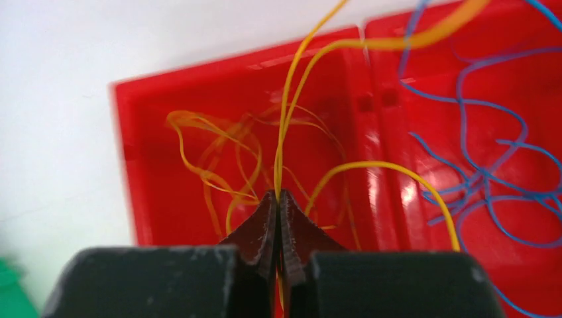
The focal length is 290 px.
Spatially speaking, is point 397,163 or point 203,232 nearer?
point 397,163

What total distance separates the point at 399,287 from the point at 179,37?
24.0 cm

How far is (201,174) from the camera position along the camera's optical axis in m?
0.196

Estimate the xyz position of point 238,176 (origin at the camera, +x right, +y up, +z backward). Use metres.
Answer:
(-0.030, -0.010, -0.201)

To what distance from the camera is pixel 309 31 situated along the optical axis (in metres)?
0.206

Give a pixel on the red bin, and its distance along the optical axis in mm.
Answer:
(126, 152), 140 mm

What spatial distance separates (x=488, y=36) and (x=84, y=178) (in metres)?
0.288

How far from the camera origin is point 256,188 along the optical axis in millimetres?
199

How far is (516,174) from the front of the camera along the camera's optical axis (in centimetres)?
17.7

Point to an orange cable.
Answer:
[286, 119]

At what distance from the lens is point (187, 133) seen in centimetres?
17.9

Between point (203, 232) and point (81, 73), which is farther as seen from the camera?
point (81, 73)

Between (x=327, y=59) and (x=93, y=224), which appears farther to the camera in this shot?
(x=93, y=224)

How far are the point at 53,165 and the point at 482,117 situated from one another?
0.327m

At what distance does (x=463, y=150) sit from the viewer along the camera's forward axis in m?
0.183

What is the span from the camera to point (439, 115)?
18.6 cm

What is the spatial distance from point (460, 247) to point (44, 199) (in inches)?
12.63

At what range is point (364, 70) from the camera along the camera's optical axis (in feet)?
0.389

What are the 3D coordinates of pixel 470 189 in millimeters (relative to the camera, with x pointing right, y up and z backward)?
(121, -18, -182)
